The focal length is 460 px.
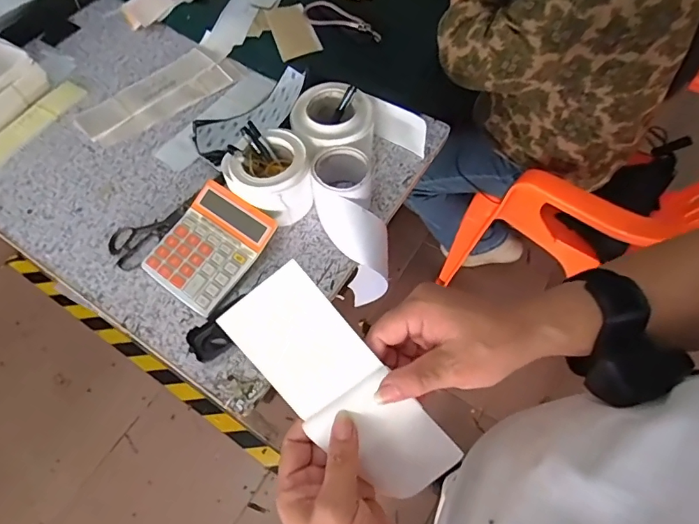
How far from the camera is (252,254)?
2.218 feet

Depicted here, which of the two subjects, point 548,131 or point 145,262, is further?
point 548,131

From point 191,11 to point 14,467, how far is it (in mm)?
1243

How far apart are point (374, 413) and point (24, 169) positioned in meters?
0.79

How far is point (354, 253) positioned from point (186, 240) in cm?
25.6

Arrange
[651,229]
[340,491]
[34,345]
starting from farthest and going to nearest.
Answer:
1. [34,345]
2. [651,229]
3. [340,491]

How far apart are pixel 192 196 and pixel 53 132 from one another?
1.101 ft

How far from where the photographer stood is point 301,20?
90.3 centimetres

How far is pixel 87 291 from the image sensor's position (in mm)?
676

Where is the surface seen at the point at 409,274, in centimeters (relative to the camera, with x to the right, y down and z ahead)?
(18.5, 3.8, 148.5)

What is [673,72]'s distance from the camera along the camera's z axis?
82.0 centimetres

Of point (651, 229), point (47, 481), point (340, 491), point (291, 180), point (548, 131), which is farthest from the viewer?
point (47, 481)

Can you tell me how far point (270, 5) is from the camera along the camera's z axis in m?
0.94

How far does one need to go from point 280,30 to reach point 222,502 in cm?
113.5

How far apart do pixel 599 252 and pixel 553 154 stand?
262mm

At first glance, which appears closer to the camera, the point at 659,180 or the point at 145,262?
the point at 145,262

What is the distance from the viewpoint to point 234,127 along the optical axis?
76.2cm

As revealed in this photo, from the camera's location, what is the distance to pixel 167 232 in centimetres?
71.4

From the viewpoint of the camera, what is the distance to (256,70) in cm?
89.2

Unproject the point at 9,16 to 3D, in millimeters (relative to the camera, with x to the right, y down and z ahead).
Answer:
(-724, -524, 921)

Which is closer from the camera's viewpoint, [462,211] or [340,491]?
[340,491]

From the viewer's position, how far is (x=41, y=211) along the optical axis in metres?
0.74

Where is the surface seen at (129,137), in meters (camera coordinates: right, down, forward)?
(-0.410, -0.232, 0.826)
